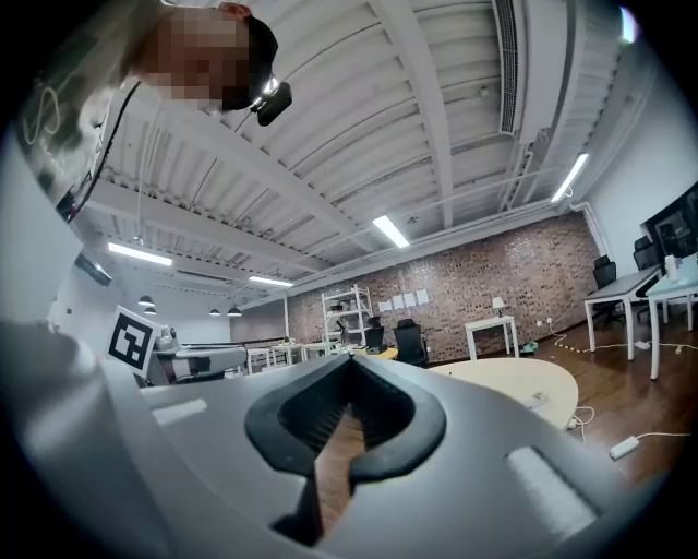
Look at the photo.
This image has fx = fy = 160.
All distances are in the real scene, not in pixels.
<question>Kindly provide the distance between pixel (474, 156) and pixel (453, 285). No need to be exact.</question>
<answer>8 ft</answer>
<question>which of pixel (274, 192) and pixel (411, 215) does the camera see from farther away</question>
<answer>pixel (411, 215)</answer>
<question>Depth estimate for pixel (474, 156), please. No need to be exact.</question>
<answer>5 ft</answer>
<question>What is the true 3D distance from pixel (320, 147) to pixel (274, 192)? No need to be exact.</question>
<answer>3 ft</answer>
<question>What's the camera depth reading for pixel (408, 126)? No need to be exact.</question>
<answer>4 ft</answer>
<question>What's the z-distance of pixel (320, 147) from the camera? No need to be exact.</question>
<answer>5 ft</answer>
<question>Estimate, in the real 3D scene, the distance from pixel (411, 215) to pixel (249, 225). No need to be exact.</question>
<answer>10 ft</answer>
<question>Between pixel (249, 225) and pixel (453, 285), which is at greater depth?</question>
<answer>pixel (453, 285)</answer>
